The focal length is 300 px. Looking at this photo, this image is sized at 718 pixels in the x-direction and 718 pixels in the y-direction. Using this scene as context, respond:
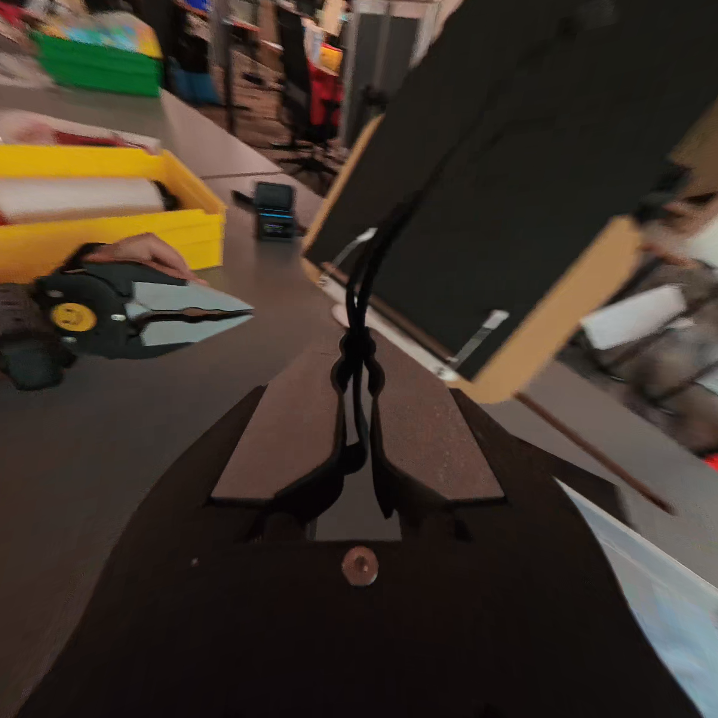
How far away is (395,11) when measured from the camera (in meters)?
0.631

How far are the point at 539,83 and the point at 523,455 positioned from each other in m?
0.424

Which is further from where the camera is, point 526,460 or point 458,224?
point 458,224

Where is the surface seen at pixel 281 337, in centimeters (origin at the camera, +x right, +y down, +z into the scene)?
(-11.3, -3.2, 44.2)

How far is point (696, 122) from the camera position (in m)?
0.272

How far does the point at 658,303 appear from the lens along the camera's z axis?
178.4 centimetres

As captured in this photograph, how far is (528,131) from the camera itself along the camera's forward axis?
1.047ft

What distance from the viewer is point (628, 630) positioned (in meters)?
0.046

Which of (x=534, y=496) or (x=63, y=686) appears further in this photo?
(x=534, y=496)

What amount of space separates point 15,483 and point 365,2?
1.037 m

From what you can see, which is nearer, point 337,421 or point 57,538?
point 337,421

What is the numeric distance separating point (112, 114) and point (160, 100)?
0.248 meters

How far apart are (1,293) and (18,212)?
0.283m

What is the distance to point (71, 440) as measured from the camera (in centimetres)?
28.7

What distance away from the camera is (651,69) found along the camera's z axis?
285mm

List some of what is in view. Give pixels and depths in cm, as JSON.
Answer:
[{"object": "black board", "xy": [505, 175], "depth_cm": 32.6}, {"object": "worktop", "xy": [155, 408], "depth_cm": 32.7}]

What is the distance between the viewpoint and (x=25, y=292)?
231 millimetres

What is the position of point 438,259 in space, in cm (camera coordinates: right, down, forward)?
(9.3, -11.7, 35.5)
